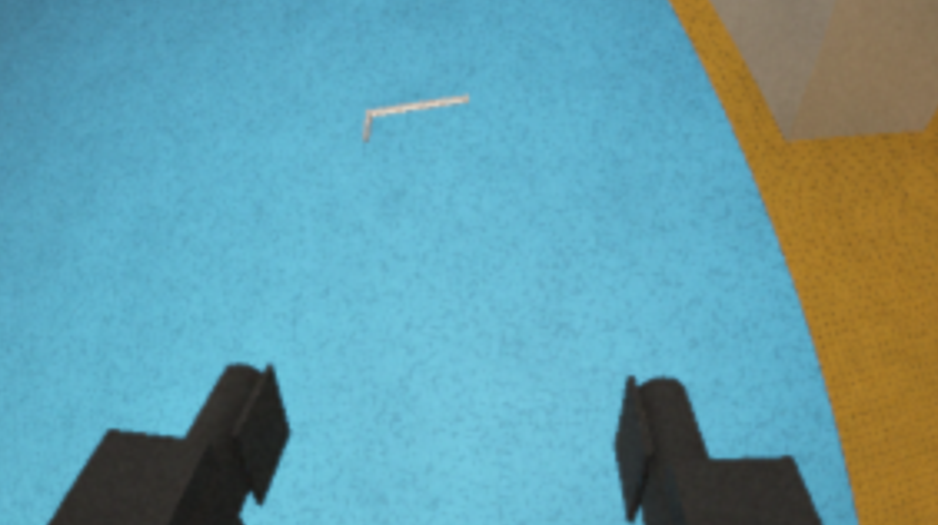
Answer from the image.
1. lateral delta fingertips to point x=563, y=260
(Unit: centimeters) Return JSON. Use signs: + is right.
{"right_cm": 3.9}
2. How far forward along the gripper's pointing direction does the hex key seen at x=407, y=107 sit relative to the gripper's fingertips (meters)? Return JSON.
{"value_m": 0.276}
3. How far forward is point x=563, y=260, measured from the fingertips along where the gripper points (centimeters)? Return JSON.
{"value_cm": 17.8}
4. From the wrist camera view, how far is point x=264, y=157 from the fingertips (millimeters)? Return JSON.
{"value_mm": 304}
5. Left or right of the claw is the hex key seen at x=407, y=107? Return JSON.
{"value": "left"}
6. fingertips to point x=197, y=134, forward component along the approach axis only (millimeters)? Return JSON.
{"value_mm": 299}
